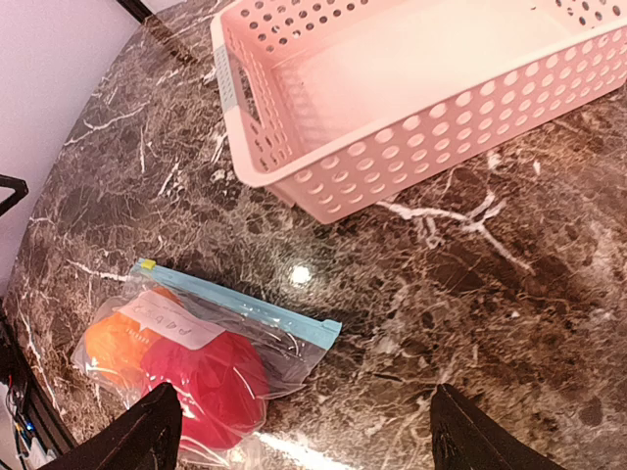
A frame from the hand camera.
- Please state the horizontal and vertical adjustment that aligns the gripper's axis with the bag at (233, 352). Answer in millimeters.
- 39mm to the left; 44mm down
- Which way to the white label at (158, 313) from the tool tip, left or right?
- Left
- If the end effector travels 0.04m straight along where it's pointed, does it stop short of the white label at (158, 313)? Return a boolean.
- True
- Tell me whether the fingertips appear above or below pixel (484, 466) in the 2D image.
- Above
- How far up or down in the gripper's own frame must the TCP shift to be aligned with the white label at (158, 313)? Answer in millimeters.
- 36mm down
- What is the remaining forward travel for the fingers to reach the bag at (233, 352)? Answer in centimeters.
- 6.6cm
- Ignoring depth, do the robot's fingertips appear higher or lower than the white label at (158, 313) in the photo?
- Lower
